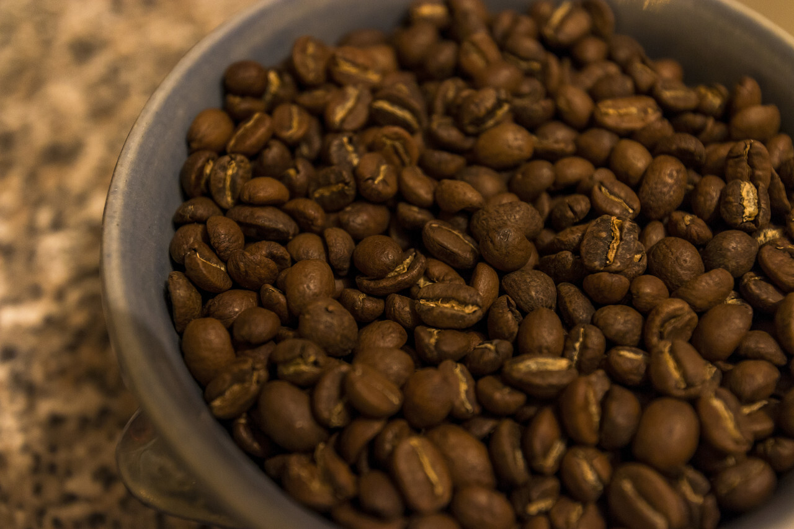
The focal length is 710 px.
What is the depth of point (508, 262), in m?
0.12
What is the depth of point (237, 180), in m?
0.13
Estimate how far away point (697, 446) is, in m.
0.10
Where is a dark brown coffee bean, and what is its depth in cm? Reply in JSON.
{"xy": [422, 474], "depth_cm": 9.5}
